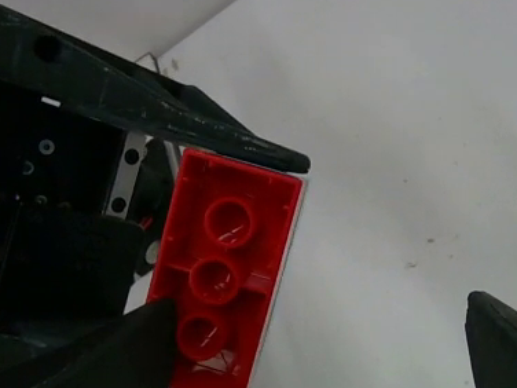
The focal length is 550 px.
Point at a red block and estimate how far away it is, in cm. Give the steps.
Pixel: (234, 208)
Opposite edges: (157, 262), (274, 294)
Size in the image = sqrt((274 - 157)**2 + (294 - 262)**2) = 121 px
True size ~ 3.3 cm
Distance = focal length * true size / size in the image = 550 * 3.3 / 121 = 15.0 cm
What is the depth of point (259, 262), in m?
0.149
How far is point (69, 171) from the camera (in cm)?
20.2
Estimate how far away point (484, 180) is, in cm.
46.8
